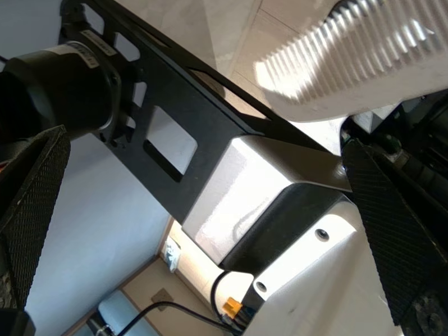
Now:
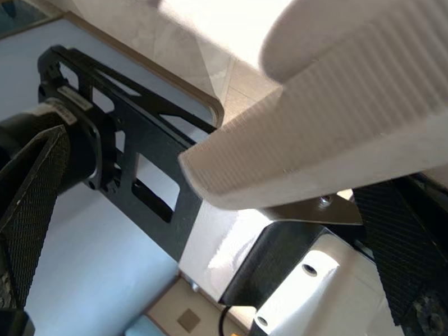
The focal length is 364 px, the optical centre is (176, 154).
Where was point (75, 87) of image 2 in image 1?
[99, 32]
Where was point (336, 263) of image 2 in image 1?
[352, 229]
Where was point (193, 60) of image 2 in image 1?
[201, 41]
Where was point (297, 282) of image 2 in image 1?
[307, 247]
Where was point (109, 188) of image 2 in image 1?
[119, 143]
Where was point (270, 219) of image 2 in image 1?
[291, 180]
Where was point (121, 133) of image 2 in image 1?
[142, 84]
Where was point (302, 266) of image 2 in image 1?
[314, 230]
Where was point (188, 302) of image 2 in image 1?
[163, 282]
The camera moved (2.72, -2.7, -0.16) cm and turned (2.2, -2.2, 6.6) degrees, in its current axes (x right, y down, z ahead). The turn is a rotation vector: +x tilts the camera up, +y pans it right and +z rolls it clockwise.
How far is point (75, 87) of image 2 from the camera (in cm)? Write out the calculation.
Match in image 1: (99, 32)
Lens distortion: small
Corrected for the turn = (99, 32) rotated by (-2.2, 2.2, -6.6) degrees = (102, 57)
Disparity in y = 57 - 87 = -30 px
Pixels from centre = 57 - 154 = -97 px
Depth = (focal length * move down - pixels from centre * move ahead) / disparity = (364 * (-2.7) - (-97) * (-0.16)) / (-30) = (-982.8 - 15.52) / (-30) = -998.32 / (-30) = 33.3 cm
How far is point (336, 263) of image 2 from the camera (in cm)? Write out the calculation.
Match in image 1: (352, 229)
Lens distortion: small
Corrected for the turn = (352, 229) rotated by (-2.2, 2.2, -6.6) degrees = (380, 223)
Disparity in x = 380 - 336 = 44 px
Pixels from centre = 380 - 176 = 204 px
Depth = (focal length * move right - pixels from centre * move ahead) / disparity = (364 * 2.72 - 204 * (-0.16)) / 44 = (990.08 - (-32.64)) / 44 = 1022.72 / 44 = 23.2 cm
